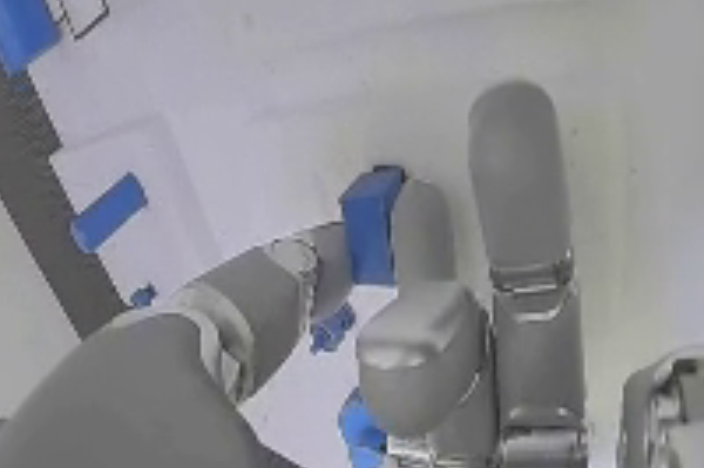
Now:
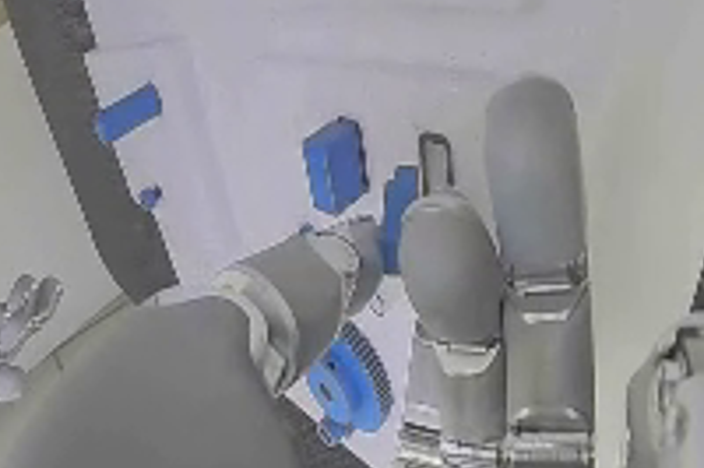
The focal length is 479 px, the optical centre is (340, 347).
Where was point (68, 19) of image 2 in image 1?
[28, 122]
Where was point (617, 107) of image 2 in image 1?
out of view
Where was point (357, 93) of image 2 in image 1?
[395, 133]
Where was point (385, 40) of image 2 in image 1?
[429, 60]
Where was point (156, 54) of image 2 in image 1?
[132, 139]
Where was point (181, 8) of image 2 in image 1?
[155, 81]
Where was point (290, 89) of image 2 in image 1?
[304, 145]
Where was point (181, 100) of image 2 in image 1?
[168, 185]
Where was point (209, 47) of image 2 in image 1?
[194, 118]
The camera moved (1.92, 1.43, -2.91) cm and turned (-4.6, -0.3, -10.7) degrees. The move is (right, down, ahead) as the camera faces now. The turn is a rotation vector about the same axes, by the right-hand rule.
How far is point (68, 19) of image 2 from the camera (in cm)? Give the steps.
In image 1: (28, 122)
Lens distortion: too large to triangulate
Depth by eye ≈ 33.5 cm
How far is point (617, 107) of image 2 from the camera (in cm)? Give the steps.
In image 1: out of view, so can't triangulate
Depth by eye ≈ 9.3 cm
